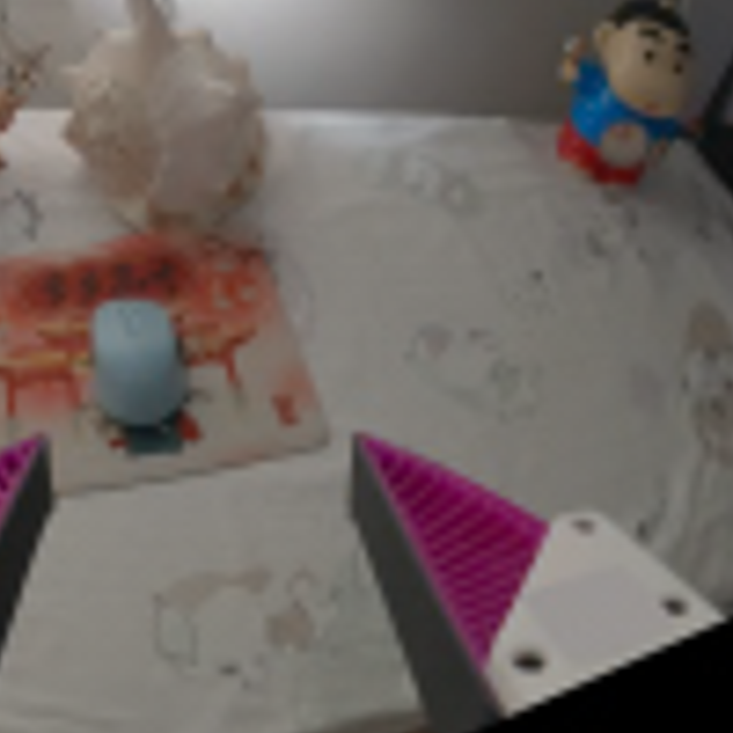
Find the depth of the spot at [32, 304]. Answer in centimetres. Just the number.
44.2
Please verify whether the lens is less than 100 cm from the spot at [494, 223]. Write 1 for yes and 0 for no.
1
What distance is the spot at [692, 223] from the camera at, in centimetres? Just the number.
71.6
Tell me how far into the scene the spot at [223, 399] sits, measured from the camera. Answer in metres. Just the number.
0.454
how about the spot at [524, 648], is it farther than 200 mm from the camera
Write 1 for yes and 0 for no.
0
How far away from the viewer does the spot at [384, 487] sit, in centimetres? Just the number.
13.9
